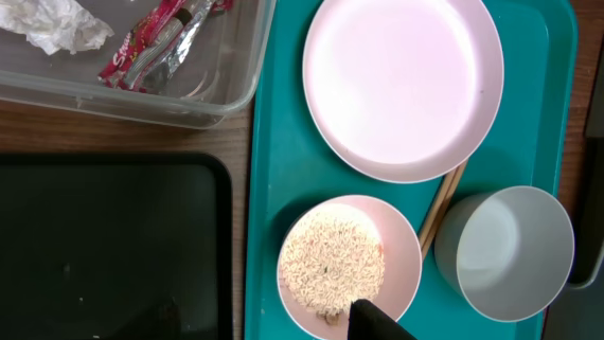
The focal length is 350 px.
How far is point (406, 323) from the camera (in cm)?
33.6
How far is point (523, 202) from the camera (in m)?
0.316
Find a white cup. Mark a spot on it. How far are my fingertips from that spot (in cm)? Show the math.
Where the fingertips would meet: pixel (263, 313), depth ≈ 9.5 cm
White cup: pixel (503, 243), depth ≈ 34.3 cm
Forward = object depth − fingertip depth = 34.3 − 9.5 = 24.8 cm
Right of the fingertips ≈ 23.9 cm
Down from the fingertips ≈ 1.8 cm
Distance = √(forward² + right² + down²) = √(24.8² + 23.9² + 1.8²) = 34.5 cm
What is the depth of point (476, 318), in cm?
35.0
